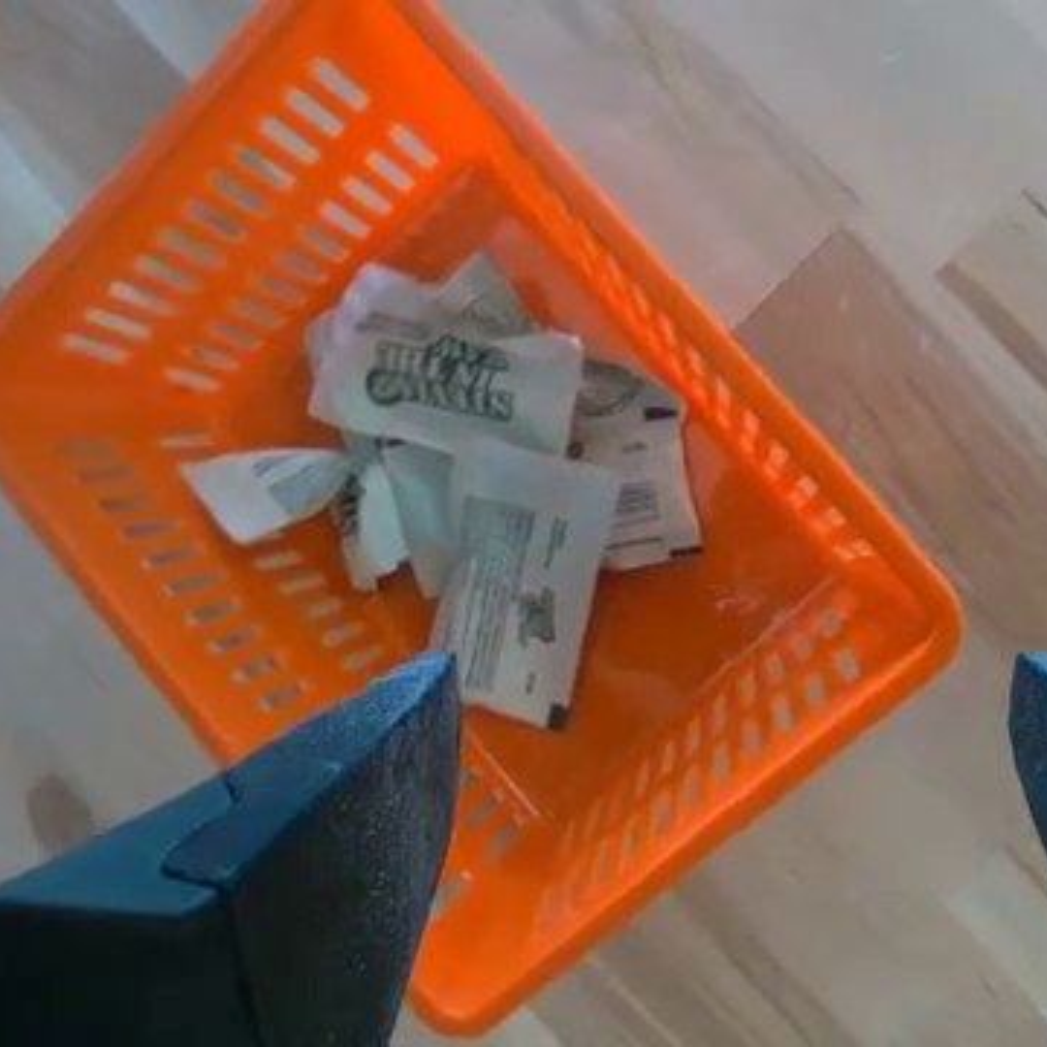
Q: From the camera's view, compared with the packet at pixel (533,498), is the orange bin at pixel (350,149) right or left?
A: left
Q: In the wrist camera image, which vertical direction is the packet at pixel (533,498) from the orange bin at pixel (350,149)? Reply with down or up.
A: down
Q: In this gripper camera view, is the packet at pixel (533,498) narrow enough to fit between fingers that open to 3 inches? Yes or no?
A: yes
